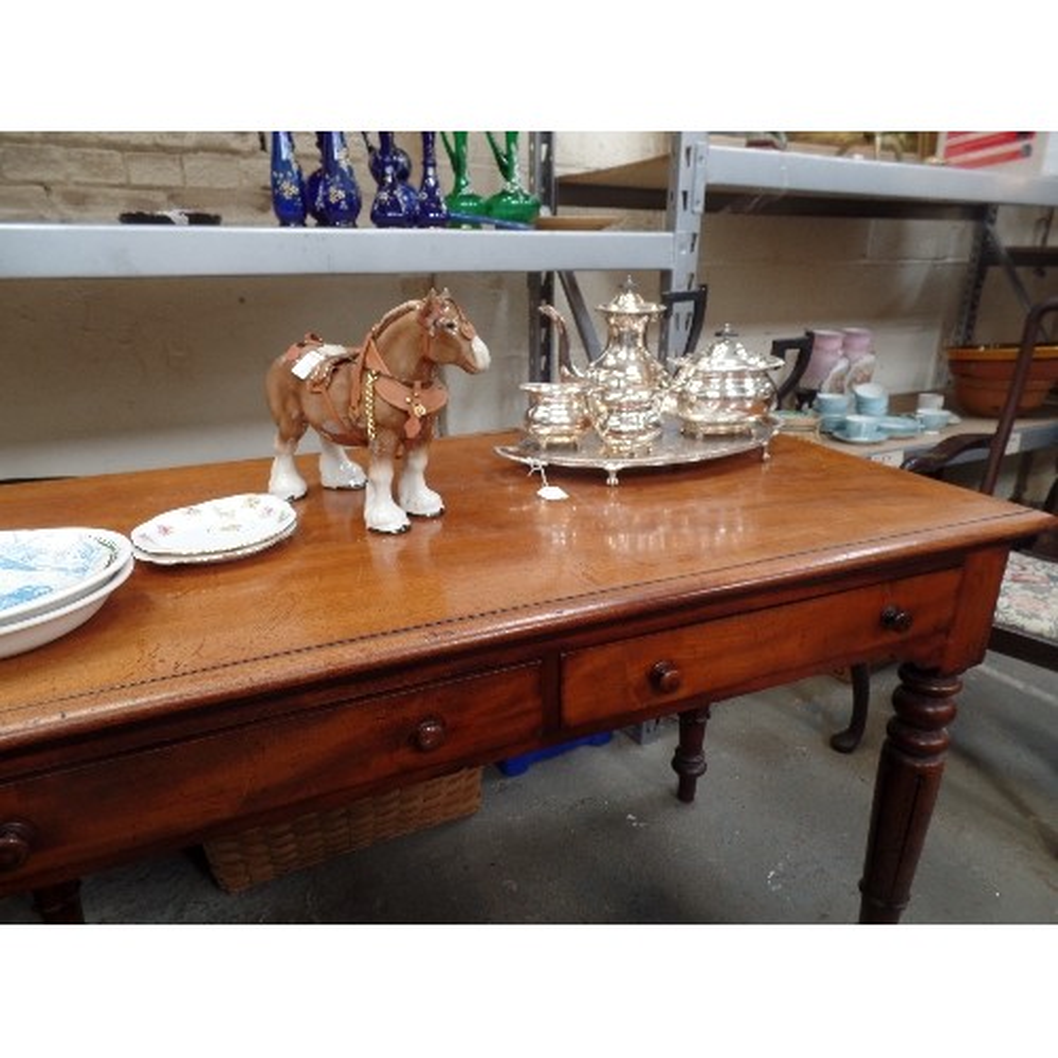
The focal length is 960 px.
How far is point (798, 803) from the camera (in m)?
1.901
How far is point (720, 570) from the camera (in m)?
1.067
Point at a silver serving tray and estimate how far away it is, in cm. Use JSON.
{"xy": [650, 460], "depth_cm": 133.0}
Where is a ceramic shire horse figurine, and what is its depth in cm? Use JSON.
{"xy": [373, 407], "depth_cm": 112.1}
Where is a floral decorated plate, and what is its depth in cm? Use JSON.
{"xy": [216, 527], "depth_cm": 113.6}
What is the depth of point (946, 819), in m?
1.846
